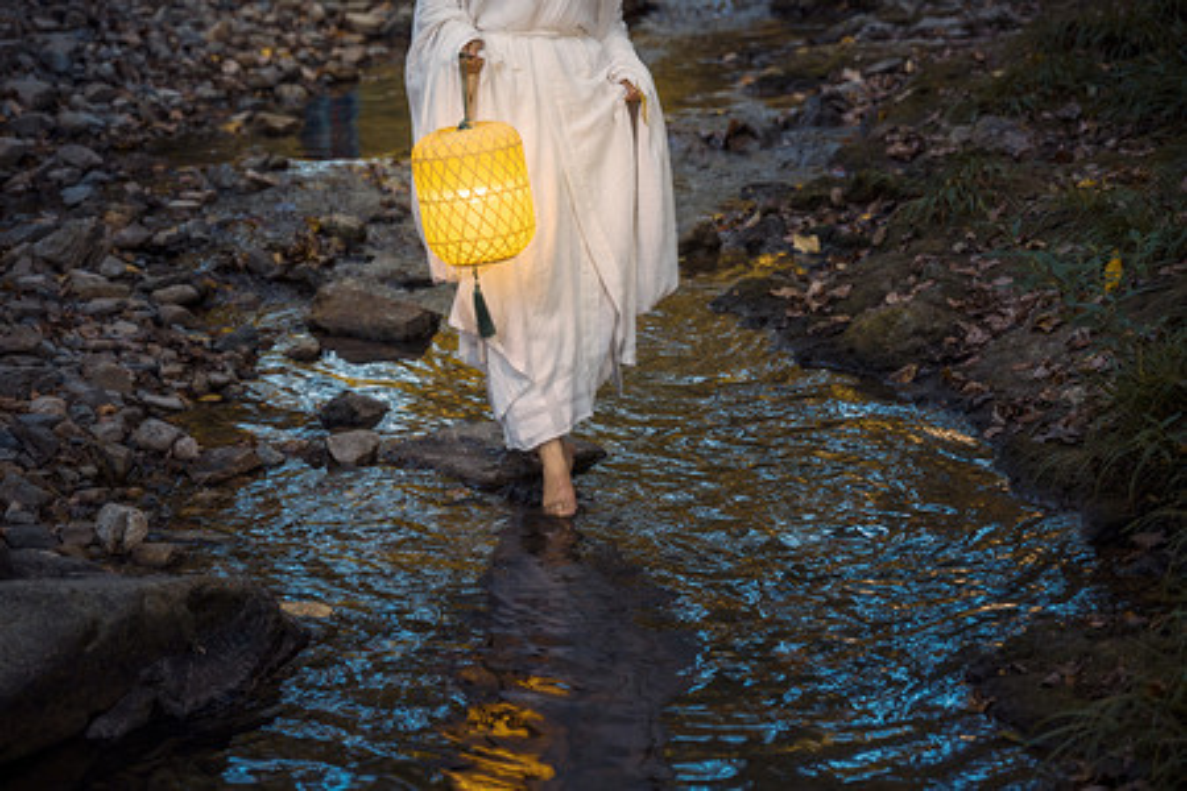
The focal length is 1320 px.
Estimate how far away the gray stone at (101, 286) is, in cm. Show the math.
Edges: (66, 281), (129, 295)
True size ≈ 38.0 cm
Apparent size = sqrt((129 - 66)^2 + (295 - 281)^2) = 65 px
Distance = focal length * true size / apparent size = 1320 * 38.0 / 65 = 771.7 cm
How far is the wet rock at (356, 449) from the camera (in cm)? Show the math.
Edges: (324, 446), (379, 446)
True size ≈ 24.7 cm
Apparent size = 379 - 324 = 55 px
Distance = focal length * true size / apparent size = 1320 * 24.7 / 55 = 592.8 cm
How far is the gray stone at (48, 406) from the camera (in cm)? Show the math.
Edges: (29, 403), (66, 408)
True size ≈ 16.9 cm
Apparent size = sqrt((66 - 29)^2 + (408 - 403)^2) = 37 px
Distance = focal length * true size / apparent size = 1320 * 16.9 / 37 = 602.9 cm
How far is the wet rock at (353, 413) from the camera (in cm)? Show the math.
Edges: (318, 412), (389, 408)
True size ≈ 34.9 cm
Apparent size = sqrt((389 - 318)^2 + (412 - 408)^2) = 71 px
Distance = focal length * true size / apparent size = 1320 * 34.9 / 71 = 648.8 cm
